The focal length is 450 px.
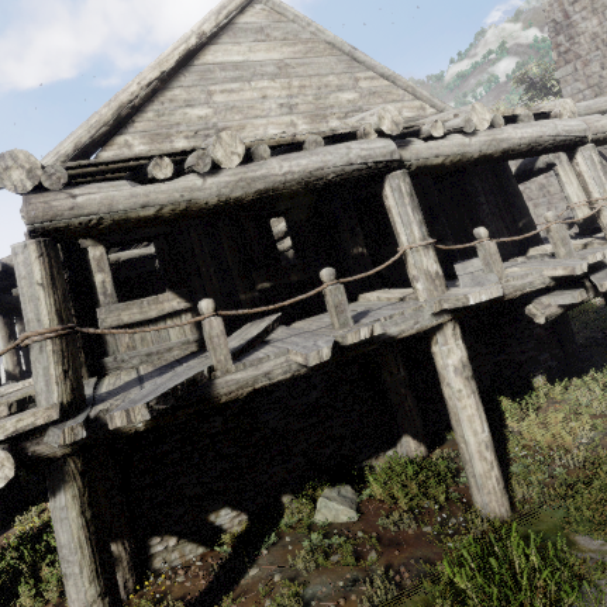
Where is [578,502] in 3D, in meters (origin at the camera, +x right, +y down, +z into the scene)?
(3.29, 2.36, 5.59)

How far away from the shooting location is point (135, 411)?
3883 mm

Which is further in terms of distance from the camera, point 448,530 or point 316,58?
point 316,58

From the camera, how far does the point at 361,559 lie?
5652 mm

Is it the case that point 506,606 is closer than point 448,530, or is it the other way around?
point 506,606

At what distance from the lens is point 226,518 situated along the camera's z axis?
6.90m

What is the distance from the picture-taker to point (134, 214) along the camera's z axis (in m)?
4.84

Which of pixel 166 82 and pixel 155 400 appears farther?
pixel 166 82

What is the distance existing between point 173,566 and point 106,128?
6706 millimetres

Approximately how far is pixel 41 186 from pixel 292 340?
3.34m

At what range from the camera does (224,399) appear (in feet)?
15.5

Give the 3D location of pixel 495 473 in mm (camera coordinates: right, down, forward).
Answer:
(2434, 2147, 5899)

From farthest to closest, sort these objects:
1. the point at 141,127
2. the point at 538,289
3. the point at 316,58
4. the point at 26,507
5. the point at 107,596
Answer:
1. the point at 26,507
2. the point at 316,58
3. the point at 141,127
4. the point at 538,289
5. the point at 107,596

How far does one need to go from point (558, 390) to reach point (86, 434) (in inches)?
335

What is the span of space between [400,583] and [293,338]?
3.00m

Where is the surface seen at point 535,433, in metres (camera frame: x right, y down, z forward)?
(3.70, 2.04, 7.36)

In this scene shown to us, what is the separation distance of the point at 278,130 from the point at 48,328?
5.58 m

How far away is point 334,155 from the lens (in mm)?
5692

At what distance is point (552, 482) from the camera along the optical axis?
6.45 metres

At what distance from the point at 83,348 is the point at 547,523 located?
6.24 m

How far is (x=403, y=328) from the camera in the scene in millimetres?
5577

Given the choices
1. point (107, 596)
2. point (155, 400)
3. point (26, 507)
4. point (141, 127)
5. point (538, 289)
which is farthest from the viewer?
point (26, 507)

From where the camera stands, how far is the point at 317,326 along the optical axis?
6234mm
